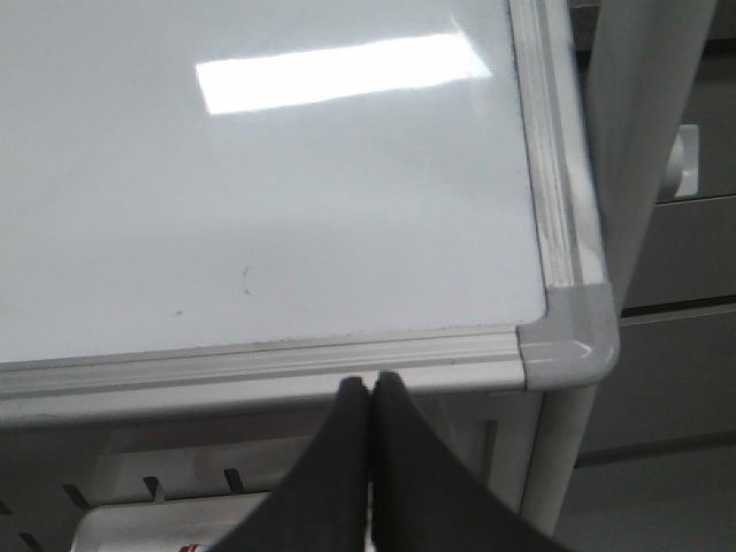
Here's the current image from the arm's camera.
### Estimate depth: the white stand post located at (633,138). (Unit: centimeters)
I'd say 16.7 cm.

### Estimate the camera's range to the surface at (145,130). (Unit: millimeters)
Maybe 190 mm.

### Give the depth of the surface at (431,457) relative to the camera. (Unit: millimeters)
82 mm, roughly.

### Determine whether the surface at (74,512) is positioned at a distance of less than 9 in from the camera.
Nope.

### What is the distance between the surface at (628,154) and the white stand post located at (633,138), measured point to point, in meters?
Estimated: 0.005 m.

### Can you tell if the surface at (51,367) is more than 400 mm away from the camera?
Nope.

